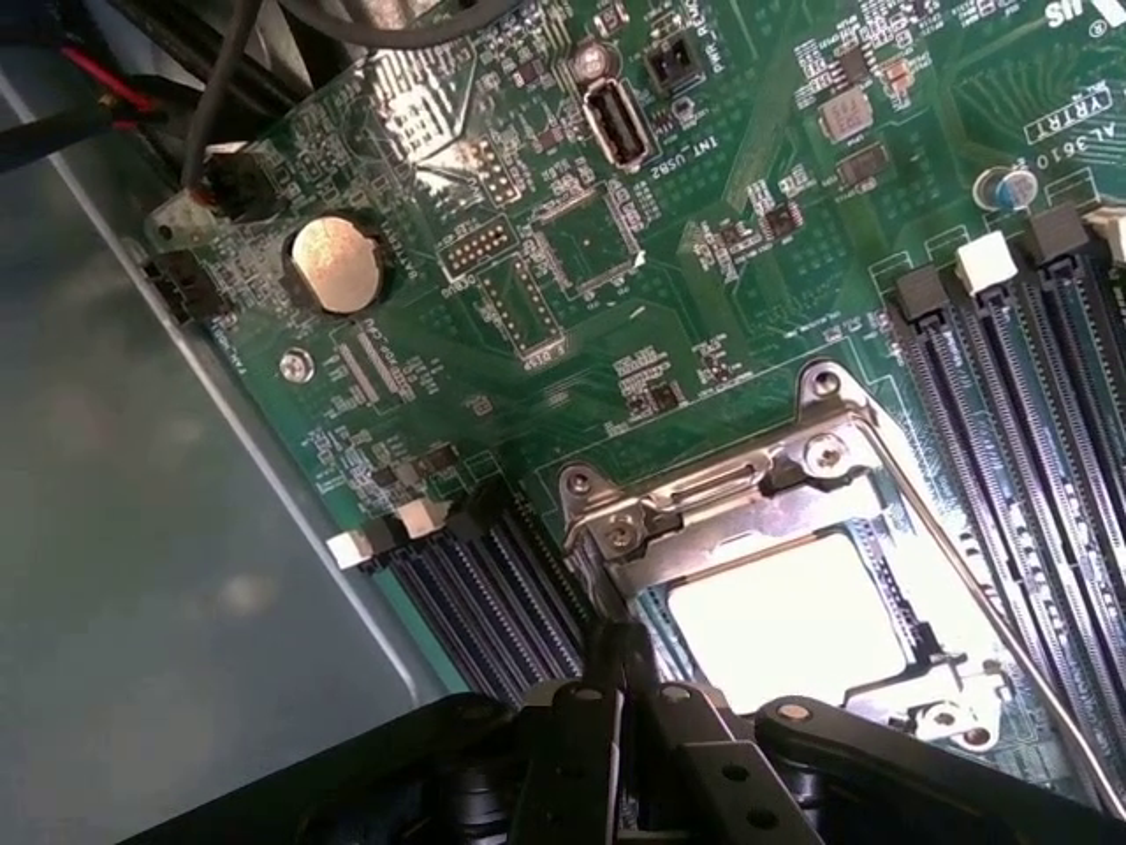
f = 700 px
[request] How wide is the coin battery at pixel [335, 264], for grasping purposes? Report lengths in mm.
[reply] 21 millimeters
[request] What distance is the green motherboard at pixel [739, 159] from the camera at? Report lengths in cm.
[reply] 12.6 centimeters
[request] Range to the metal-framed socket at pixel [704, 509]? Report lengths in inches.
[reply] 5.8 inches
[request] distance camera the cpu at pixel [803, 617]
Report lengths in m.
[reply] 0.150 meters
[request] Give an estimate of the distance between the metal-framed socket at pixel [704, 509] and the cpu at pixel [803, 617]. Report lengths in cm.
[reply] 3.2 centimeters
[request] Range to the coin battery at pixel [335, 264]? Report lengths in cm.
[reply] 14.4 centimeters
